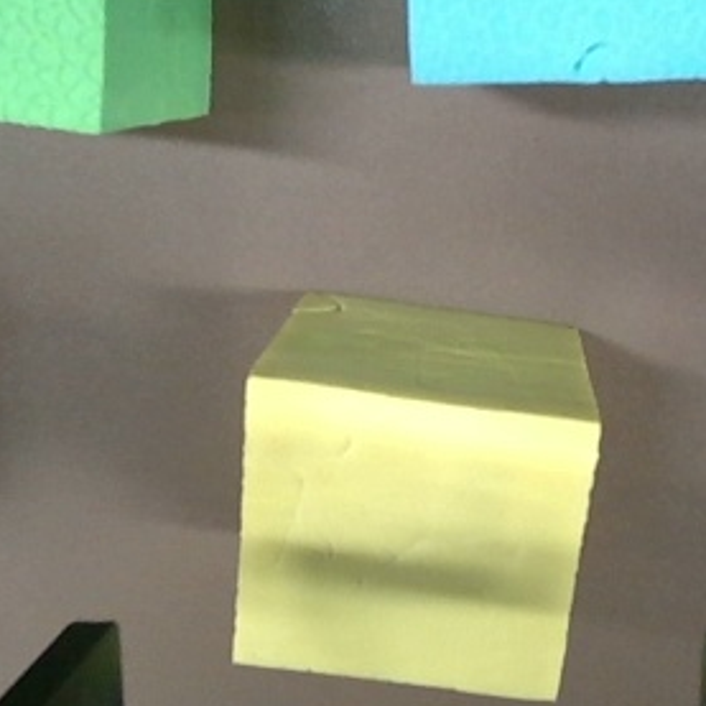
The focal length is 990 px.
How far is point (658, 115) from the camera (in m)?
0.218
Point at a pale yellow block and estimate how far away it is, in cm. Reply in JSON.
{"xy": [424, 439], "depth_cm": 17.7}
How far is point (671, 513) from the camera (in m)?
0.243
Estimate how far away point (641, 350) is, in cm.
23.2
